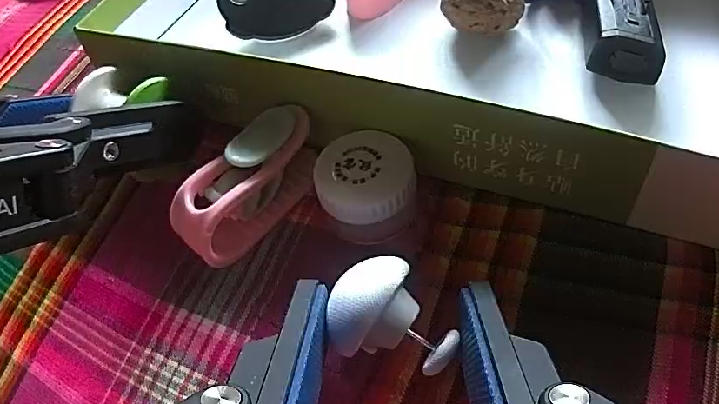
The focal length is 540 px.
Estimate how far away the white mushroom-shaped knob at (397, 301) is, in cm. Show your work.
Real size ≈ 1.9 cm
Opposite edges: (387, 347), (406, 262)
Size in the image = √((406 - 387)² + (347 - 262)²) = 87 px
Distance = focal length × real size / size in the image = 540 × 1.9 / 87 = 11.8 cm
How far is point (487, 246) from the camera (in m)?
0.140
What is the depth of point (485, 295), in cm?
10.9
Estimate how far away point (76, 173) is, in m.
0.099
